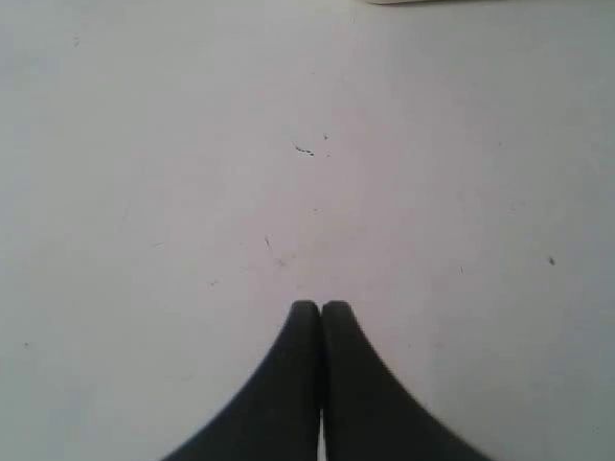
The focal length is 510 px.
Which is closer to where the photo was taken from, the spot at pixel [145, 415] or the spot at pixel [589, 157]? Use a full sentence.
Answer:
For the spot at pixel [145, 415] versus the spot at pixel [589, 157], closer to the camera is the spot at pixel [145, 415].
